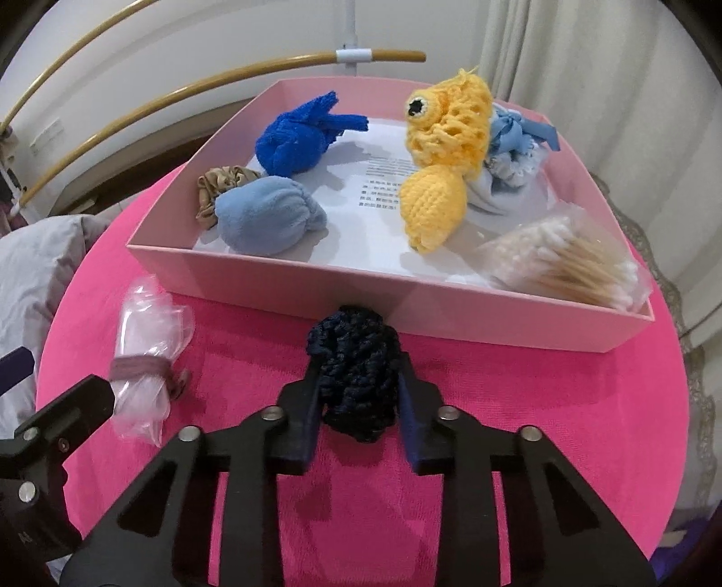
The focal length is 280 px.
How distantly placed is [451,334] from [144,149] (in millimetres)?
1468

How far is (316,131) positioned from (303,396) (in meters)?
0.166

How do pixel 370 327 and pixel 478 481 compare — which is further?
pixel 370 327

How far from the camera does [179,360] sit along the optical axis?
0.118 metres

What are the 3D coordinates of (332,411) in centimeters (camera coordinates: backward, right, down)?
(-9.1, -0.7, 4.0)

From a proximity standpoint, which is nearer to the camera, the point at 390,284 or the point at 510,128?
the point at 390,284

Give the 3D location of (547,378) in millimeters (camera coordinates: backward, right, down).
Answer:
(-107, 93, 40)

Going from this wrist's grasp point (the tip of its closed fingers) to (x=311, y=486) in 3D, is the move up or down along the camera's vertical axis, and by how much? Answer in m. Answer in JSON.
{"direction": "down", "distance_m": 0.038}

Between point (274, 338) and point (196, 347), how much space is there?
4.2 centimetres

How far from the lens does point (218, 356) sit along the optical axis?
11.8 centimetres

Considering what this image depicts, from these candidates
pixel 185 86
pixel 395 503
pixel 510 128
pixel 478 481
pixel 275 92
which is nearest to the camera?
pixel 478 481

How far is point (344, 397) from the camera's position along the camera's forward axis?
91 mm

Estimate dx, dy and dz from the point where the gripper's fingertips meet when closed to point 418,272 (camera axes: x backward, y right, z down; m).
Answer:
(-0.008, 0.031, -0.048)

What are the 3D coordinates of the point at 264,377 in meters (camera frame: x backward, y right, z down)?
(-0.113, -0.039, 0.035)

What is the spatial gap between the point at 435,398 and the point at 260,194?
0.383 ft

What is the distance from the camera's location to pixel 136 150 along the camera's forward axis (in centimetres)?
90.0

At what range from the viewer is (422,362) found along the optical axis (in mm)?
114

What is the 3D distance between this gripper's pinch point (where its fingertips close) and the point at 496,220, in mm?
126

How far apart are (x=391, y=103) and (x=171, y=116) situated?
51.58 inches

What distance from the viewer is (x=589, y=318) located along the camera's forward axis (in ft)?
0.279

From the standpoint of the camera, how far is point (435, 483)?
0.088m

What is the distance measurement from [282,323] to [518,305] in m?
0.101

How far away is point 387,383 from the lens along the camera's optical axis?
93 millimetres

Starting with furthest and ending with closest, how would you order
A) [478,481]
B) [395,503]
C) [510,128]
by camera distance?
[510,128]
[395,503]
[478,481]

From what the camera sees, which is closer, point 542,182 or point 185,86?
point 542,182

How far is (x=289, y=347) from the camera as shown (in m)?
0.122

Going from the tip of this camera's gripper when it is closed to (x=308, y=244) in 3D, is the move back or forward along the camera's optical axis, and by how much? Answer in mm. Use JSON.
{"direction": "forward", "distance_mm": 21}
